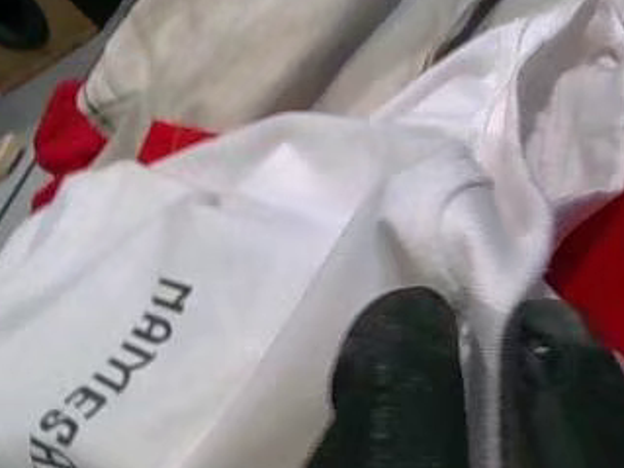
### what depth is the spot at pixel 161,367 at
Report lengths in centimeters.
17.3 cm

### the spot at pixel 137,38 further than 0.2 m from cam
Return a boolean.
true

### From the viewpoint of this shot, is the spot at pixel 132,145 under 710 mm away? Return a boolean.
true

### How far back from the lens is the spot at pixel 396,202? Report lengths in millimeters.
115 mm

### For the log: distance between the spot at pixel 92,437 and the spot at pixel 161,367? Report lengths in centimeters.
2.0 cm

